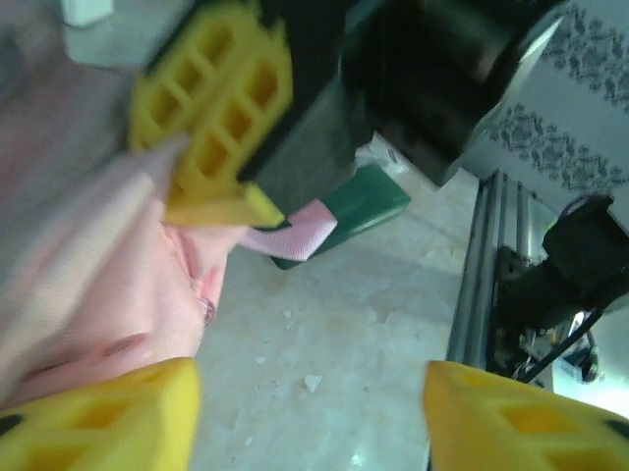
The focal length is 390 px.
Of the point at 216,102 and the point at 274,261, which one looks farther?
the point at 274,261

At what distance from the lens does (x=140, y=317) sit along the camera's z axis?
96 millimetres

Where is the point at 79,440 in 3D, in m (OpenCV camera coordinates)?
(-0.036, 0.031, 0.059)

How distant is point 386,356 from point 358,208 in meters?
0.150

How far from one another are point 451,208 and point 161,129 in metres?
0.476

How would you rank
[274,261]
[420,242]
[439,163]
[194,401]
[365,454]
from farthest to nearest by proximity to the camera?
[420,242], [274,261], [365,454], [439,163], [194,401]

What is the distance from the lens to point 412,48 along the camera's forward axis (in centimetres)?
10.4

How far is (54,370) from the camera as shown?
8.1cm

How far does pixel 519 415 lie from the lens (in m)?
0.072

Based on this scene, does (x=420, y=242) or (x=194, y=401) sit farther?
(x=420, y=242)

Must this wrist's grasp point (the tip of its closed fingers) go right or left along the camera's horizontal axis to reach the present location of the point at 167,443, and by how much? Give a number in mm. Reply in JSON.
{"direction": "left", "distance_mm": 29}

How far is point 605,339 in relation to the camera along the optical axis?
482 mm

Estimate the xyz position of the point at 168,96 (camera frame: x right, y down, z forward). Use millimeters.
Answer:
(-41, -42, 113)

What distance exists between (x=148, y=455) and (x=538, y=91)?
2.235 ft

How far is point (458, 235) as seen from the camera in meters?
0.490

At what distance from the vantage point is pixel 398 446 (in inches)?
11.11

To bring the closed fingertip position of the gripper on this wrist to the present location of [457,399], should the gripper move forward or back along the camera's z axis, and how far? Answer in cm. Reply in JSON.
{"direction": "back", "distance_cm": 1.9}

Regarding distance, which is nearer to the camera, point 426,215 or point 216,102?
point 216,102

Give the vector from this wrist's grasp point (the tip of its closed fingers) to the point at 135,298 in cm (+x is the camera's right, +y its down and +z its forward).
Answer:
(-4.4, -1.9, 0.1)

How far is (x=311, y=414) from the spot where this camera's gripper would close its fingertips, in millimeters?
200

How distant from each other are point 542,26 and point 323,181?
6.8 centimetres

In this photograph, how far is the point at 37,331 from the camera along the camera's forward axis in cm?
7.7

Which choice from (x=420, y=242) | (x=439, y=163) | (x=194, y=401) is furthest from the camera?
(x=420, y=242)

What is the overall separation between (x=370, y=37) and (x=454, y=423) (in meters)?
0.089

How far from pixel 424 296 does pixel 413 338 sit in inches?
2.16

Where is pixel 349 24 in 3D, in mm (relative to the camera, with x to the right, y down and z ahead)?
(9, -49, 87)

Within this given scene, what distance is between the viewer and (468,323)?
1.300ft
